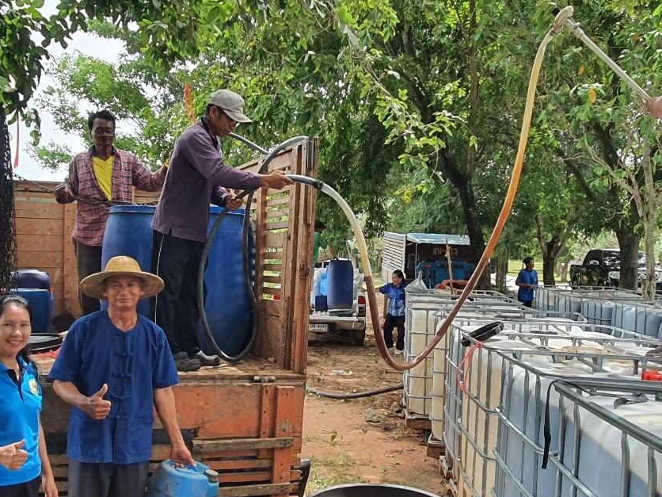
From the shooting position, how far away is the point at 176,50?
5.81 meters

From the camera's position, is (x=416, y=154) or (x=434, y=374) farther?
(x=416, y=154)

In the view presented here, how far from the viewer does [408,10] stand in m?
11.1

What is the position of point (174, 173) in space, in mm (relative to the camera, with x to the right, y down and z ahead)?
(-952, -453, 4130)

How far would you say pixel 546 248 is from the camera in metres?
25.4

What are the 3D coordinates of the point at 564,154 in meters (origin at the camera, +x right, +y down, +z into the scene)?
(4.64, -1.86, 13.64)

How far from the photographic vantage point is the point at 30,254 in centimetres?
608

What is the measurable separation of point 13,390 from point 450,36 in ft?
34.7

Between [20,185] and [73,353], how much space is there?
3.40 meters

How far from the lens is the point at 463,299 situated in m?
4.08

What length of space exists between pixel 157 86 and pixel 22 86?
55.1 ft

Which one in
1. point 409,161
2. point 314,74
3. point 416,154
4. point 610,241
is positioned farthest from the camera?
point 610,241

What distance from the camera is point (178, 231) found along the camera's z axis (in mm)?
4127

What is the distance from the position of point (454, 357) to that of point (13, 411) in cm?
312

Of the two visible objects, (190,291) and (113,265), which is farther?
(190,291)

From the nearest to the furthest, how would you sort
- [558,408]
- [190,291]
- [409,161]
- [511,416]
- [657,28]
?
[558,408] → [511,416] → [190,291] → [657,28] → [409,161]

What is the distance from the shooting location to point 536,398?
2397 mm

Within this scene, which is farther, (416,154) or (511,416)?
(416,154)

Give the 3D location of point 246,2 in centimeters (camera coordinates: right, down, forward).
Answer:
(-59, -170, 472)

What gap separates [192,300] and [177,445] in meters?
1.05

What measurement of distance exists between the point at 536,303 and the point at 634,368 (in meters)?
7.57

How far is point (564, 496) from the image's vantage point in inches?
81.8

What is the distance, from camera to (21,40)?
16.4 ft
